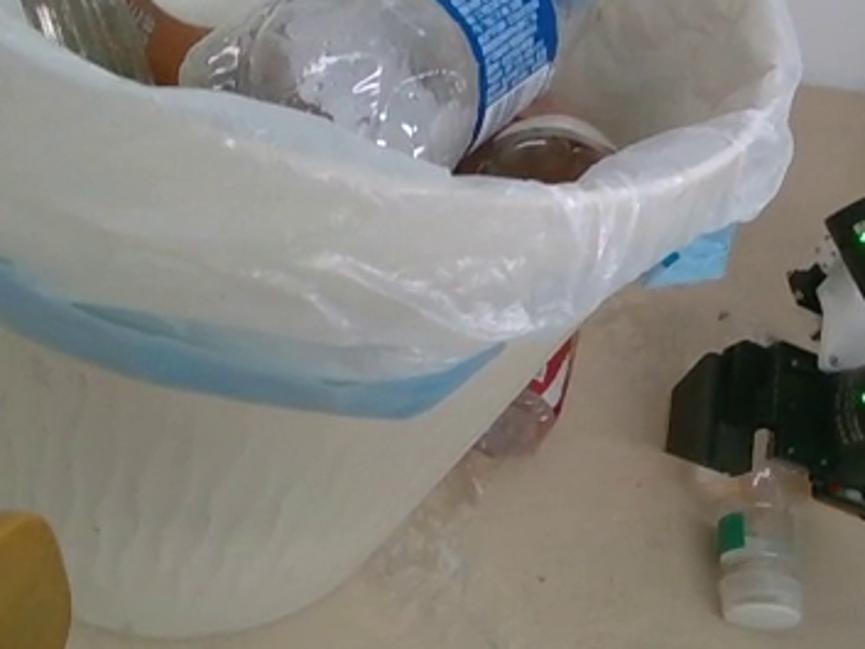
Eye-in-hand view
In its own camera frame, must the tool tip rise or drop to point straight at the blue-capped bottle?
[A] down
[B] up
B

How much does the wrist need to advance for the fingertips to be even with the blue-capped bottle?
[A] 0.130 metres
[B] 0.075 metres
A

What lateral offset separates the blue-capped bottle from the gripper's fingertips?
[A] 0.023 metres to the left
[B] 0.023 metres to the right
A

